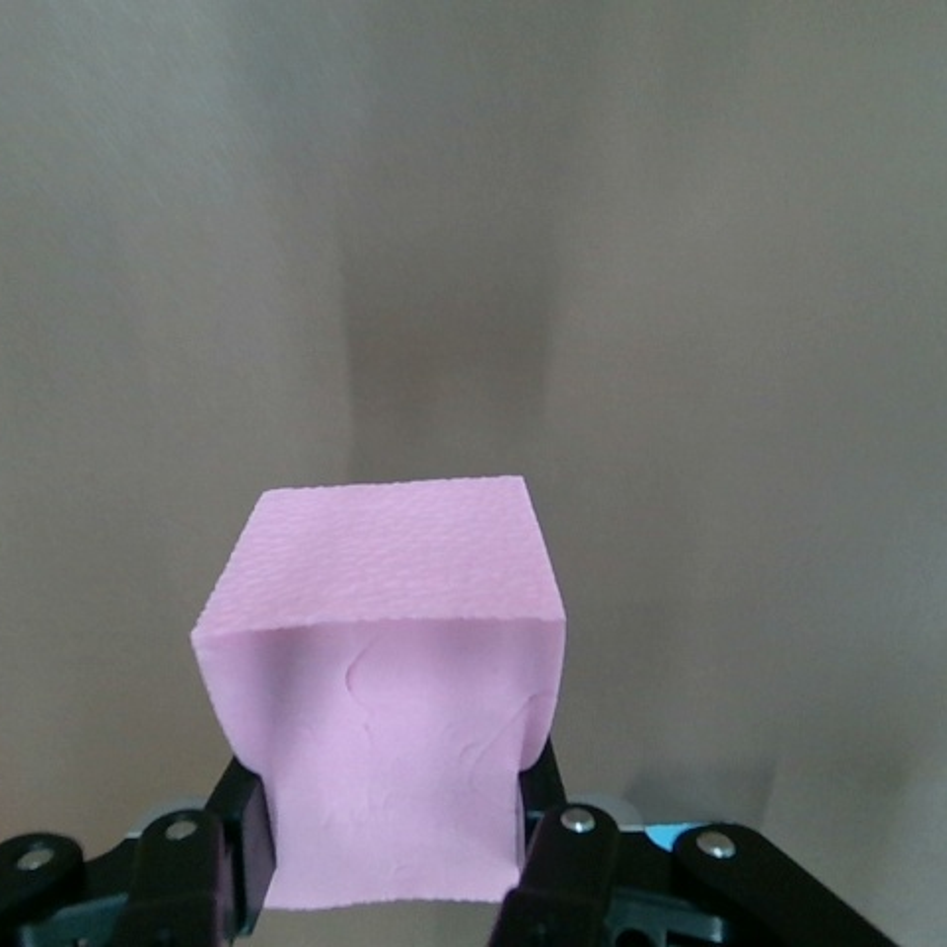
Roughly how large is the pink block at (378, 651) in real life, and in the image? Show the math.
Physical size ≈ 8.1 cm
Endpoints: (370, 486), (392, 898)
Size in the image = √((392 - 370)² + (898 - 486)²) = 413 px
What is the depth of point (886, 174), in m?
0.246
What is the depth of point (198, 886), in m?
0.096
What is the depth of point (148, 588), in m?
0.264
